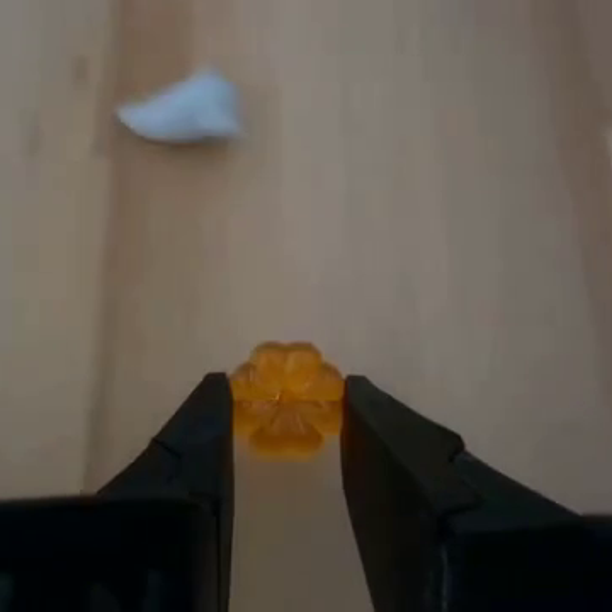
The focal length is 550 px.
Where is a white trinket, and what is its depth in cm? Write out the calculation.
Location: (181, 111)
Endpoints: (116, 116), (239, 101)
Size in pixels = √((239 − 116)² + (116 − 101)²) = 124 px
Actual size ≈ 3.3 cm
Distance = focal length × actual size / size in pixels = 550 × 3.3 / 124 = 14.6 cm
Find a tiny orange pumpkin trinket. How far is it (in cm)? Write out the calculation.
Location: (286, 398)
Endpoints: (288, 342), (288, 458)
Size in pixels = 458 − 342 = 116 px
Actual size ≈ 2.2 cm
Distance = focal length × actual size / size in pixels = 550 × 2.2 / 116 = 10.4 cm
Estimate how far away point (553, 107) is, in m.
0.16
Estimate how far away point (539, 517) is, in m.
0.06
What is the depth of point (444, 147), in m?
0.15
